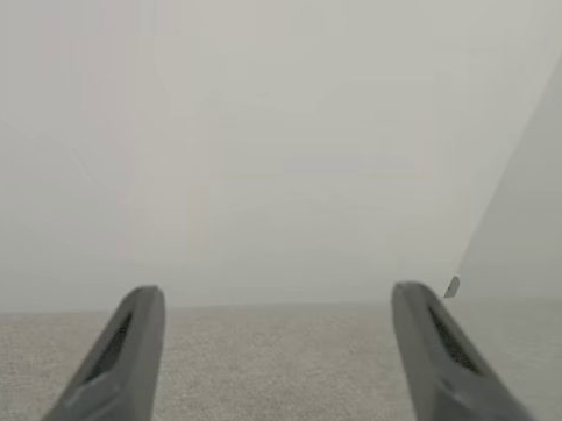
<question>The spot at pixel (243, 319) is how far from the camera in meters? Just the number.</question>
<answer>0.375</answer>
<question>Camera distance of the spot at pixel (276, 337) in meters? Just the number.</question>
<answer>0.363</answer>
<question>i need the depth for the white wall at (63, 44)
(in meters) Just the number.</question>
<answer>0.395</answer>
